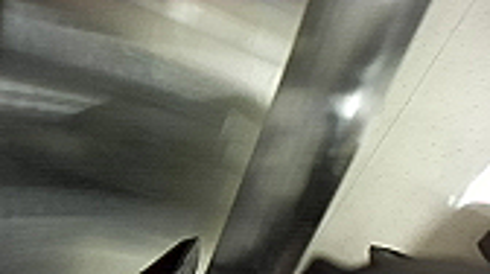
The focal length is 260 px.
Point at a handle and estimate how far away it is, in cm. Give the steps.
Position in the image: (307, 147)
Opposite edges: (272, 109), (353, 149)
Apparent span = √((353 − 272)² + (149 − 109)²) = 90 px
Physical span ≈ 4.4 cm
Depth = focal length × physical span ÷ apparent span = 260 × 4.4 ÷ 90 = 12.7 cm
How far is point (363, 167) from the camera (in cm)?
78.3
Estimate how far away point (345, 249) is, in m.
0.861
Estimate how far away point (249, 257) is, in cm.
14.0
